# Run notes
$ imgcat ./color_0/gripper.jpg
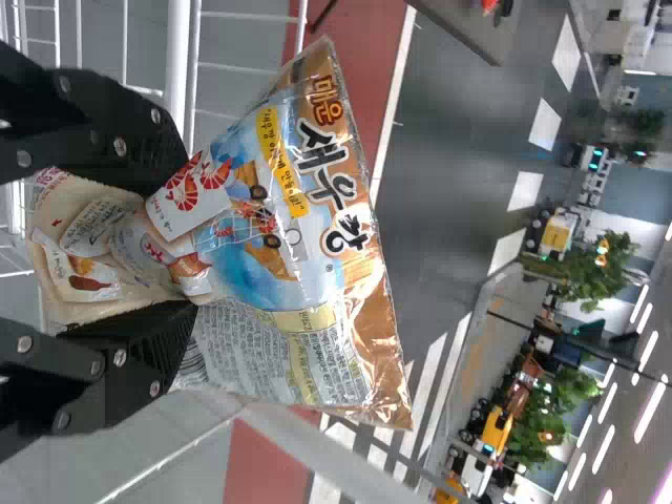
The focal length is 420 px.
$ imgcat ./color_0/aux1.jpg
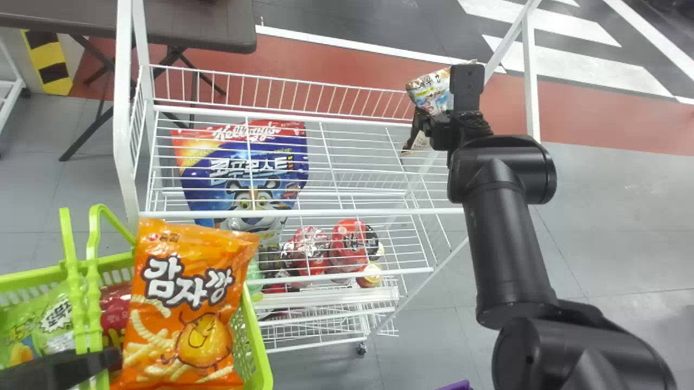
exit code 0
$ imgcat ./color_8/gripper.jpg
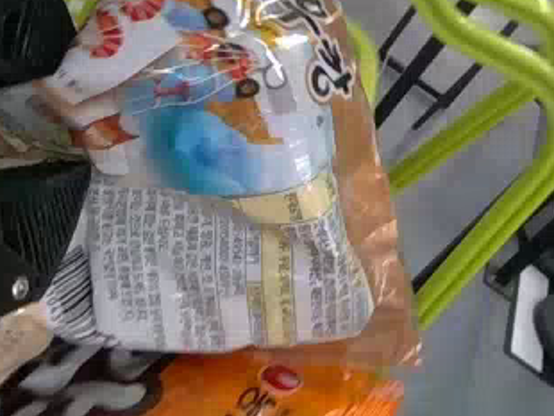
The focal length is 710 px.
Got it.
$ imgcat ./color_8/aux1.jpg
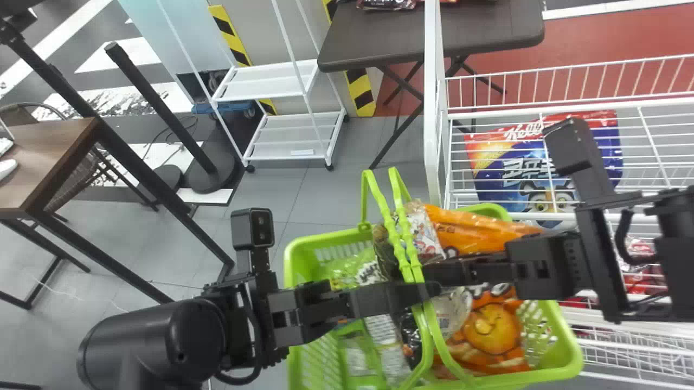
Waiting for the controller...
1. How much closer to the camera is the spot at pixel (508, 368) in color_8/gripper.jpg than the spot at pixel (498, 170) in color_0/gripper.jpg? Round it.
2.6 m
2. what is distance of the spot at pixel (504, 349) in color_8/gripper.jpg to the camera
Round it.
About 1.9 m
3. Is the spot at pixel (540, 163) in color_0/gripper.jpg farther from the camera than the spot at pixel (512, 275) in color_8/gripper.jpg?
Yes
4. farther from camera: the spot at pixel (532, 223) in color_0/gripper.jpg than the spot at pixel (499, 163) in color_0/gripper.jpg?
Yes
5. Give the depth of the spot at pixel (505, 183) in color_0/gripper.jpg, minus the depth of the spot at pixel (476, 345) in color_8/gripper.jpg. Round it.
3.0 m
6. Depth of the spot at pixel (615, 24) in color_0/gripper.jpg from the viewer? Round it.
About 5.6 m
